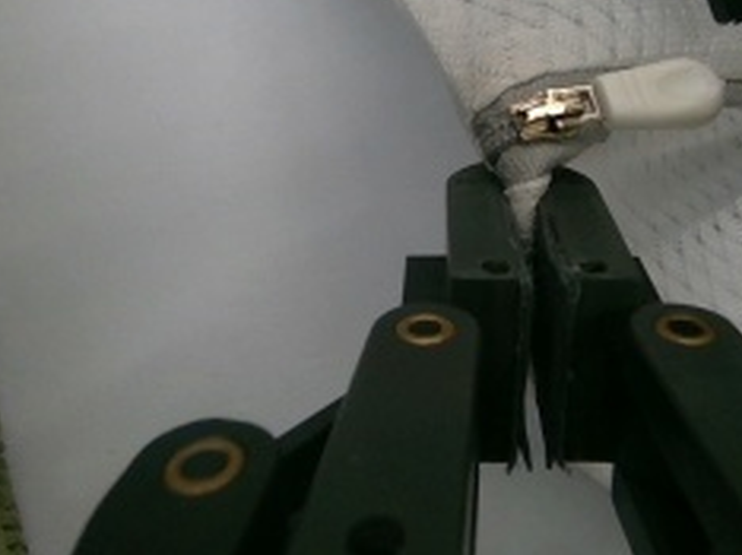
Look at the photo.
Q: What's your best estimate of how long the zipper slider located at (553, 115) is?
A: 0.010 meters
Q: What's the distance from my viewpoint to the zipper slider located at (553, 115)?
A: 0.085 meters
